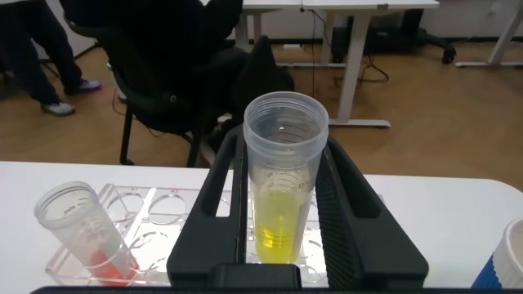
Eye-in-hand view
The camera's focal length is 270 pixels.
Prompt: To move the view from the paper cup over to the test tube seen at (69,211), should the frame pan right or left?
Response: left

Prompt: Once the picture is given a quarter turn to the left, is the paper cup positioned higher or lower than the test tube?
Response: higher

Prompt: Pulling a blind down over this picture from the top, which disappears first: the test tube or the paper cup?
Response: the test tube

